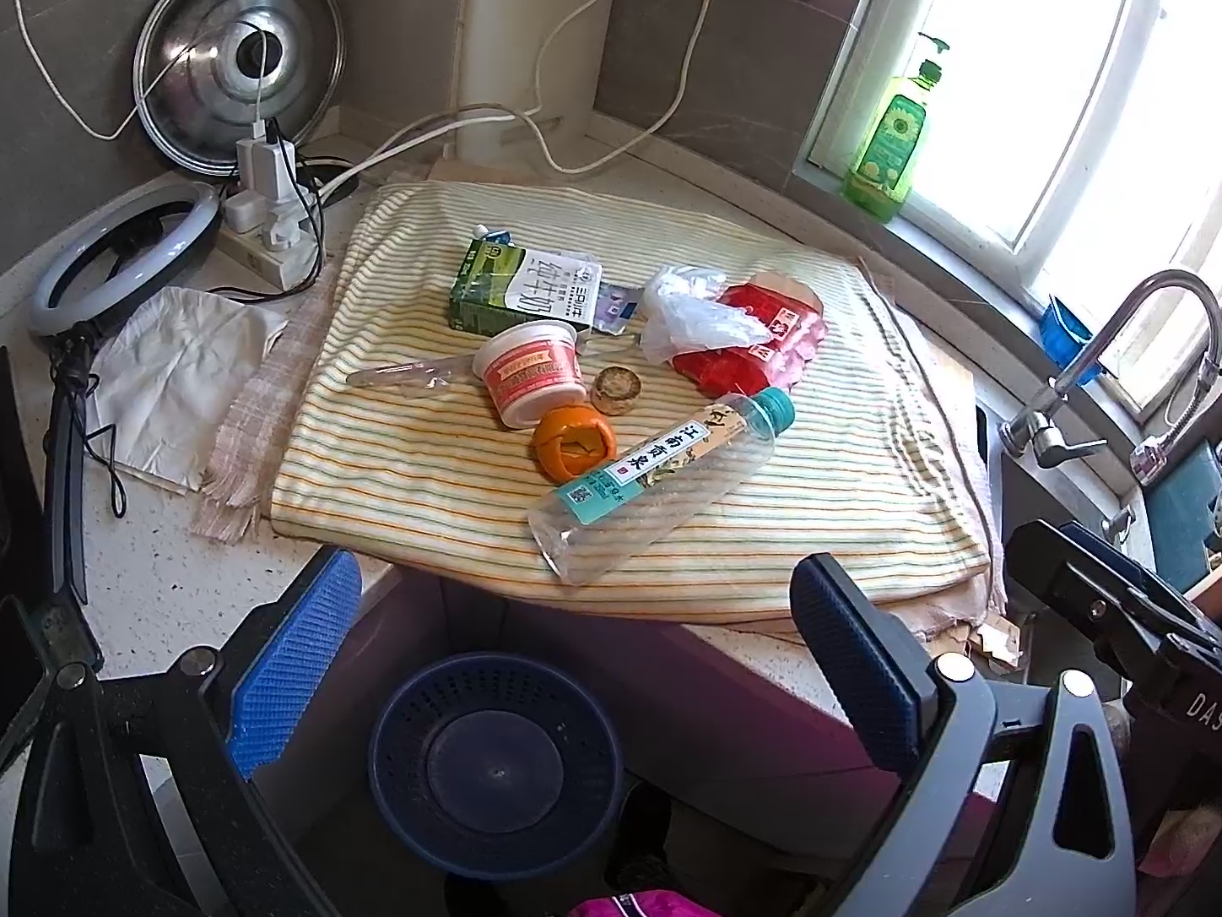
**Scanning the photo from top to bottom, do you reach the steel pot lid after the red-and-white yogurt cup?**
No

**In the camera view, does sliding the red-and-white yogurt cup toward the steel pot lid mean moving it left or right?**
Left

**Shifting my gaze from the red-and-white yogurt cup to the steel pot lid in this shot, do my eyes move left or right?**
Left

